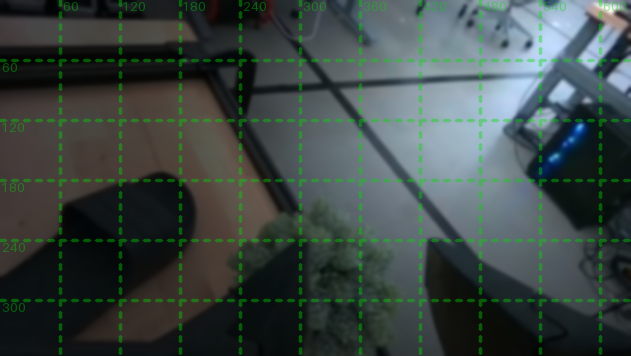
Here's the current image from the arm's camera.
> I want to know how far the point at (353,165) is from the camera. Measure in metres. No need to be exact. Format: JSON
{"value_m": 2.0}
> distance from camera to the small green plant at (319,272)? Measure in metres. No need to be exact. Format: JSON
{"value_m": 0.3}
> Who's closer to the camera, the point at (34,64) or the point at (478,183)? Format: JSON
{"value": "point at (34,64)"}
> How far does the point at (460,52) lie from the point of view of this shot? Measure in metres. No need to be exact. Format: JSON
{"value_m": 3.5}
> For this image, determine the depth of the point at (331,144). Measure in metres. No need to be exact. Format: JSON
{"value_m": 2.1}
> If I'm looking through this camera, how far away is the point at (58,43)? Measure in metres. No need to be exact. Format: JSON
{"value_m": 0.6}
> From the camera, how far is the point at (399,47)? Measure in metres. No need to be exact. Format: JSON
{"value_m": 3.2}
